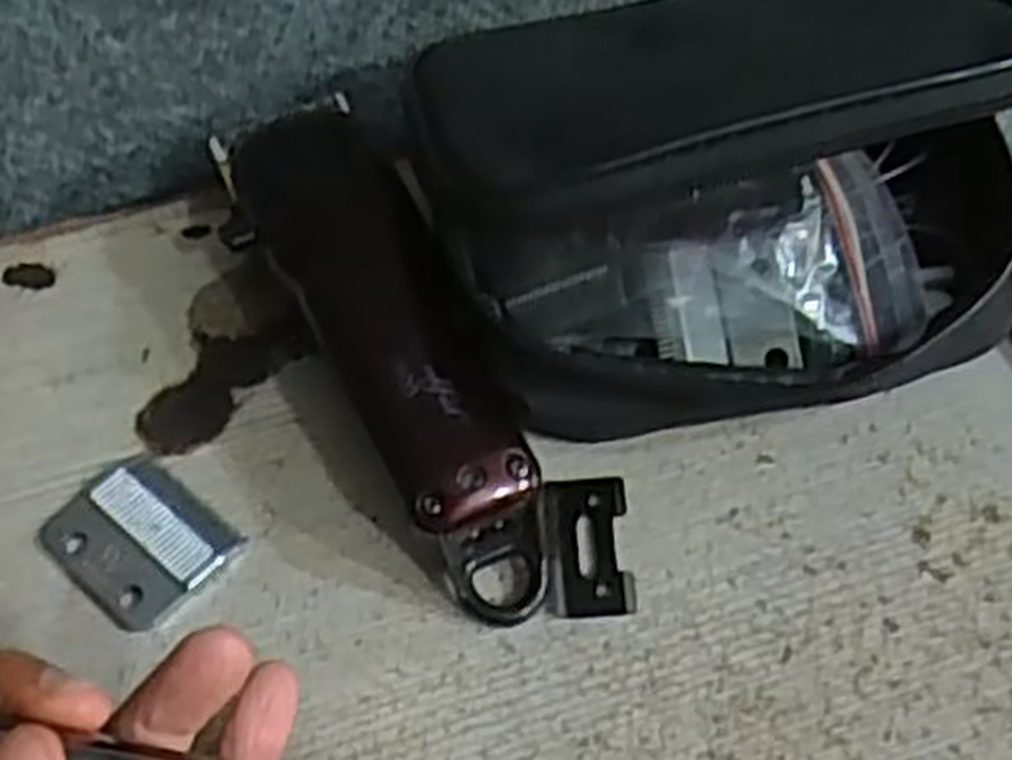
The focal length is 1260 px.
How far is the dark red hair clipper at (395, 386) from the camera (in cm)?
35.1
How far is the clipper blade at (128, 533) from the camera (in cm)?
34.1
